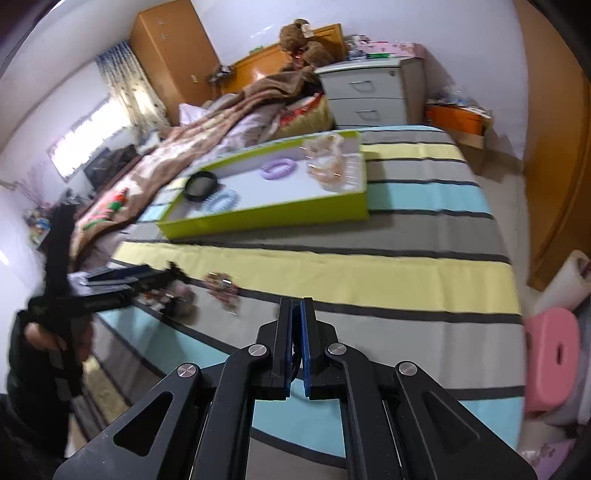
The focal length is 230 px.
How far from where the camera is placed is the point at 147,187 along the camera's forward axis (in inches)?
27.64

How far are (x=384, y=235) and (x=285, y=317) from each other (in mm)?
127

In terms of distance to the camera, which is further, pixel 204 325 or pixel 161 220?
pixel 161 220

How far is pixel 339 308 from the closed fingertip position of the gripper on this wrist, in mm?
42

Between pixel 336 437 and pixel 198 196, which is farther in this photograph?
pixel 198 196

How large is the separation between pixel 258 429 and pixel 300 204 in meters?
0.18

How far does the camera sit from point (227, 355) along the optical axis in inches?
6.22

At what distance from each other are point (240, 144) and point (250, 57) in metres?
1.37

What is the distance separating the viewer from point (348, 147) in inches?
11.41

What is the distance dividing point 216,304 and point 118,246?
0.59 m

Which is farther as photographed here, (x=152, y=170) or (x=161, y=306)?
(x=152, y=170)

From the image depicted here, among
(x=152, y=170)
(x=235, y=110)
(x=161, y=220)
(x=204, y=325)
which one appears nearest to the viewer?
(x=204, y=325)

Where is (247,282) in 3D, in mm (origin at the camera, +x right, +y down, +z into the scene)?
(-42, 31, 201)

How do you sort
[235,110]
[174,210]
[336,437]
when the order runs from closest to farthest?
1. [336,437]
2. [174,210]
3. [235,110]

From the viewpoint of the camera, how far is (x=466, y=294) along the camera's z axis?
12.5 centimetres

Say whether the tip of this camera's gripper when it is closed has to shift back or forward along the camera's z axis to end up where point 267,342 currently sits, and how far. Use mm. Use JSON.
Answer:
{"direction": "back", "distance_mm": 43}

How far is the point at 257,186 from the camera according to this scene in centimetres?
30.8

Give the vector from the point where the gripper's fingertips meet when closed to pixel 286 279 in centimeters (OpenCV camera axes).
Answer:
(-0.8, -1.0, 6.1)

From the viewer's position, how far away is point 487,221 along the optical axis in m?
0.15

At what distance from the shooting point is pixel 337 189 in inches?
9.71

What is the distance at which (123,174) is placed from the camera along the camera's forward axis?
4.815 ft

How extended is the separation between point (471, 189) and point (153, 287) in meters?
0.35

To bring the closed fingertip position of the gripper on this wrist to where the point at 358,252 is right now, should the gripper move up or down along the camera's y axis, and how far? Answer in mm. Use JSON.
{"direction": "up", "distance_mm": 33}

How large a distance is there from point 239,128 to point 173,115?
6.614 feet

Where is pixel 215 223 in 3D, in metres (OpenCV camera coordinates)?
(-0.089, -0.028, 0.247)

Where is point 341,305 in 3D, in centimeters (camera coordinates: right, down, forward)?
(3.4, 4.1, 15.8)

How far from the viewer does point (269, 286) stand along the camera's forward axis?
0.624 ft
